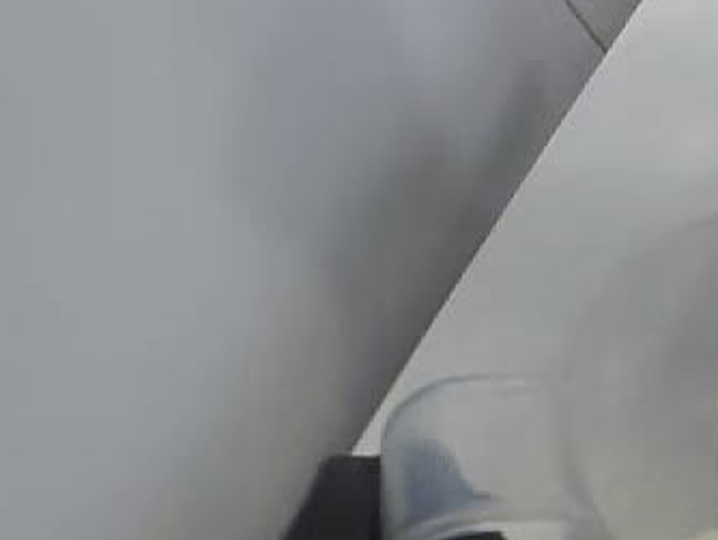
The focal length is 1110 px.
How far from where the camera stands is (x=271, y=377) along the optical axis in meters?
0.491

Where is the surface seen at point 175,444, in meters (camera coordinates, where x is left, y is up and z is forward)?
(0.077, -0.074, 0.472)

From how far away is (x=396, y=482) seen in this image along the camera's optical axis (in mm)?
111

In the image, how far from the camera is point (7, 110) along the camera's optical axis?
1.306 feet

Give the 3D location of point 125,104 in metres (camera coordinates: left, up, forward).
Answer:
(0.087, 0.062, 0.418)

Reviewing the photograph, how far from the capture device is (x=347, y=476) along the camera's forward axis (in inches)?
4.42

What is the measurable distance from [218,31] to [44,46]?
66 millimetres

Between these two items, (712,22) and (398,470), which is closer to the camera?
(398,470)

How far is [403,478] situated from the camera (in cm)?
11.1

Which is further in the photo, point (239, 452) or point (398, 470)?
point (239, 452)

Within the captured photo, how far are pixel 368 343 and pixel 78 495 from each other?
146 mm

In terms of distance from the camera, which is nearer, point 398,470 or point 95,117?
point 398,470

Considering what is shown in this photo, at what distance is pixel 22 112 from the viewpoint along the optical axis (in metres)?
0.401

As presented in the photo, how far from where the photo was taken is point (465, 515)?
0.103 metres

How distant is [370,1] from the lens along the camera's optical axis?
46.1 cm

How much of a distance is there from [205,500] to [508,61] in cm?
24.2

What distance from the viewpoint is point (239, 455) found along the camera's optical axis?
49.5 cm

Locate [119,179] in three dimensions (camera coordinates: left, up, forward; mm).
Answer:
(91, 34, 425)

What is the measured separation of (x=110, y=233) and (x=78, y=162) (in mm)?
30

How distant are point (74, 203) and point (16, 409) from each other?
0.083 m

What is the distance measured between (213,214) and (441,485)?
0.350 metres
